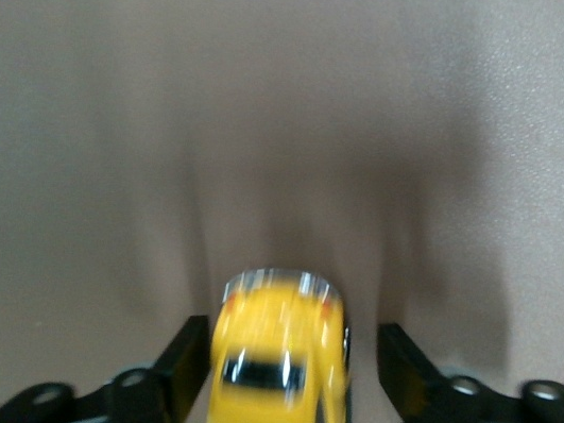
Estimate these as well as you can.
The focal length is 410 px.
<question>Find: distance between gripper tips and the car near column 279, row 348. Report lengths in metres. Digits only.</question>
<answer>0.044</answer>
